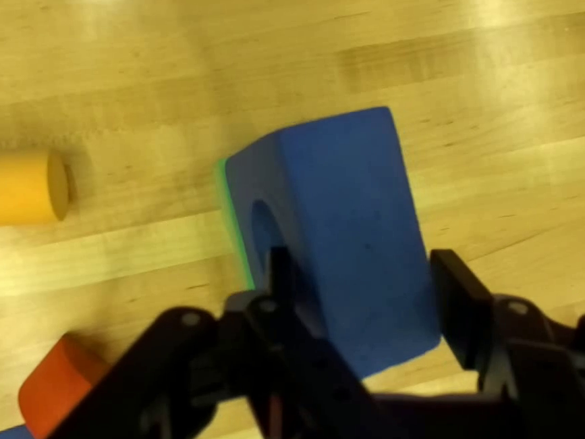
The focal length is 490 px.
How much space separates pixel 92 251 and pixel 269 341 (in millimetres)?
198

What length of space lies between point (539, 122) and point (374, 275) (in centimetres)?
23.1

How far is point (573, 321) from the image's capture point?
335 millimetres

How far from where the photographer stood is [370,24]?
0.301 m

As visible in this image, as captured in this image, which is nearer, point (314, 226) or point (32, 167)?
point (314, 226)

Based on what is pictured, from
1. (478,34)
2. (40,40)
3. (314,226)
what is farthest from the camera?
(478,34)

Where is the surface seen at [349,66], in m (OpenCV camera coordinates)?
(0.034, -0.091, 0.299)

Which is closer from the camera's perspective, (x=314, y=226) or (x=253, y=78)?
(x=314, y=226)

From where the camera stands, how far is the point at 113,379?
0.307 ft

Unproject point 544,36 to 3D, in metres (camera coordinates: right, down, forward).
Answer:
(0.161, -0.117, 0.324)

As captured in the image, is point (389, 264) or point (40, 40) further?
point (40, 40)

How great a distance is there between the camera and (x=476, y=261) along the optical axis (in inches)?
12.57

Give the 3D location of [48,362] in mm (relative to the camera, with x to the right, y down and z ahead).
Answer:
(-128, 75, 254)

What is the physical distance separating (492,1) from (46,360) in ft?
1.103

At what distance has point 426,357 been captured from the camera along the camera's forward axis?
0.314 metres

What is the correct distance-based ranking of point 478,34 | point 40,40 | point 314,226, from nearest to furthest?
point 314,226, point 40,40, point 478,34

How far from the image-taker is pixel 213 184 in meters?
0.284

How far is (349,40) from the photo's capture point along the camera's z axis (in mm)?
298

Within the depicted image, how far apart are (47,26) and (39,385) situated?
0.191 metres

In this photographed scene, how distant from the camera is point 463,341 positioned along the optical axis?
0.142 meters

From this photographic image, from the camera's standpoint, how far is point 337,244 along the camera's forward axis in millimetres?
151

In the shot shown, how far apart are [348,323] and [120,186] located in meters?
0.175

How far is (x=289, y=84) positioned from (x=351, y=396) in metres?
0.234
